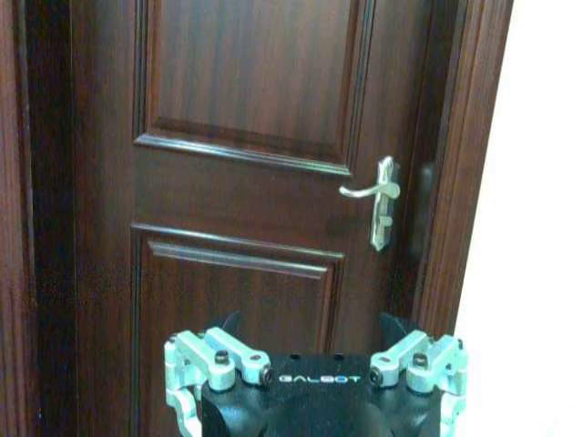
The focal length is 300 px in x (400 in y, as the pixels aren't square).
the spot at x=435, y=399 or the spot at x=296, y=239 in front:
the spot at x=435, y=399
the spot at x=152, y=311 range from camera:
65.1 centimetres
the spot at x=491, y=99 depth value:
49.2 centimetres
the spot at x=482, y=238 z distance from camera:
54.4 centimetres
the spot at x=24, y=150 camera depth:
50.2 centimetres
the spot at x=425, y=383 distance from lens:
12.4 centimetres
